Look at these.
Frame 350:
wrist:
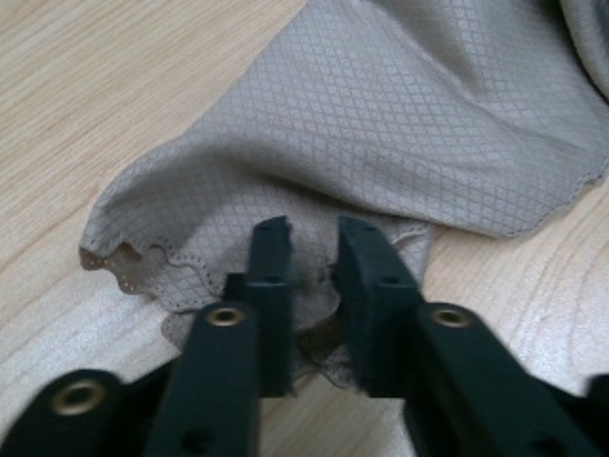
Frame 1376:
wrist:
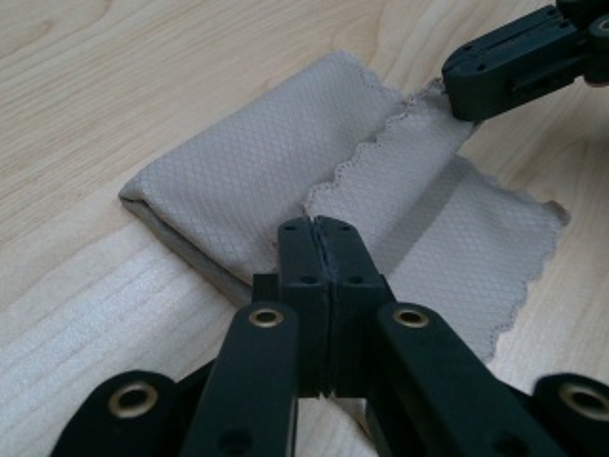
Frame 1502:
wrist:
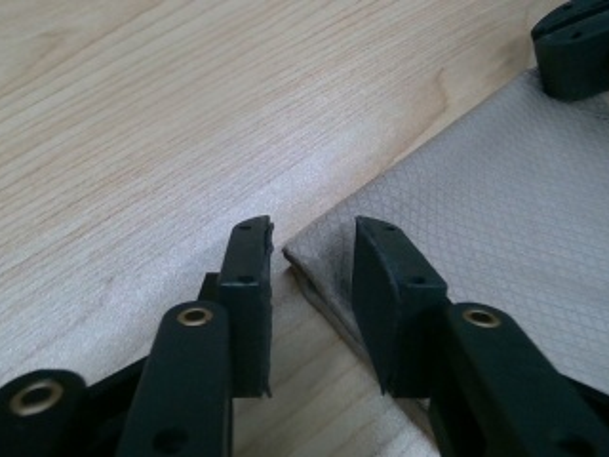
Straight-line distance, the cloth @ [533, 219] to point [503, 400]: seventy-two millimetres.
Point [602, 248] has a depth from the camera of one hundred eight millimetres.
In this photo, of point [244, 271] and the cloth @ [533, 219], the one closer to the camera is point [244, 271].
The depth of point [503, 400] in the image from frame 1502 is fifty-one millimetres.
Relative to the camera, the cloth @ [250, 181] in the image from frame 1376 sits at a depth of one hundred thirty-eight millimetres.
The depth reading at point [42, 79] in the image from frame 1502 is one hundred thirty-one millimetres.
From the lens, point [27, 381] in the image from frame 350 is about one hundred one millimetres away.
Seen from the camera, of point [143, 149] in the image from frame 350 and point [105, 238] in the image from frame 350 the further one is point [143, 149] in the image from frame 350.
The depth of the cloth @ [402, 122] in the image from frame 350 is one hundred seven millimetres.
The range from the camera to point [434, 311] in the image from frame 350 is seventy-one millimetres.
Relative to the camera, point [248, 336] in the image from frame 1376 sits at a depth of sixty-seven millimetres.
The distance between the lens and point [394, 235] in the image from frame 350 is one hundred one millimetres.
